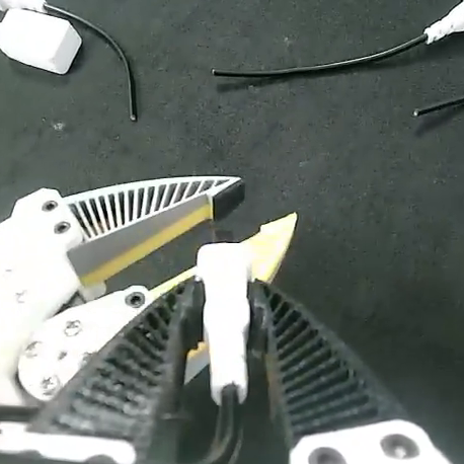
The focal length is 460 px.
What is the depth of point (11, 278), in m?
0.130
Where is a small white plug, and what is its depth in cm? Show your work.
Location: (225, 315)
Edges: (203, 323), (249, 323)
Span in pixels = 249 - 203 = 46 px
Physical span ≈ 1.2 cm
Depth = focal length · physical span / span in pixels = 460 · 1.2 / 46 = 12.0 cm
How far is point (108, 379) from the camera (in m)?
0.092
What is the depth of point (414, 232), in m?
0.246
